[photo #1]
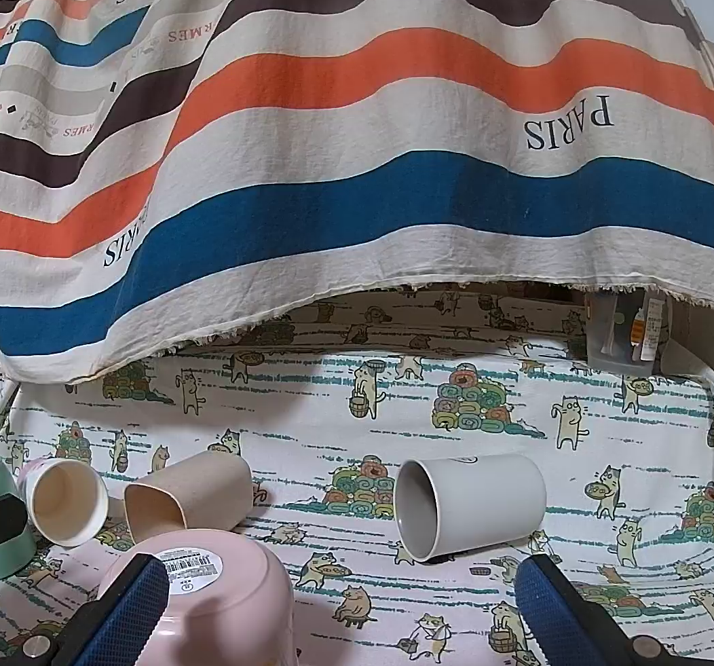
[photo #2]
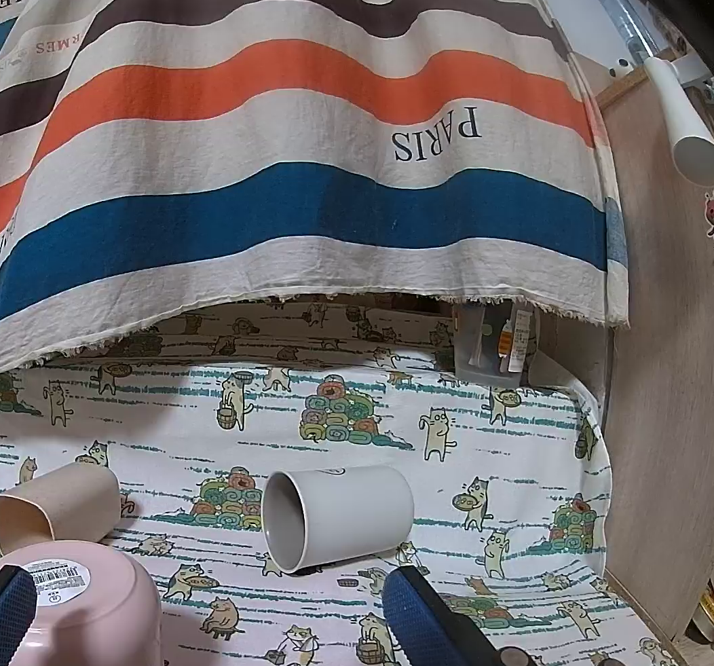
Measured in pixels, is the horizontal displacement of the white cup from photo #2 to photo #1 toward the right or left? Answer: Right.
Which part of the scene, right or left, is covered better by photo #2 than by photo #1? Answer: Right.
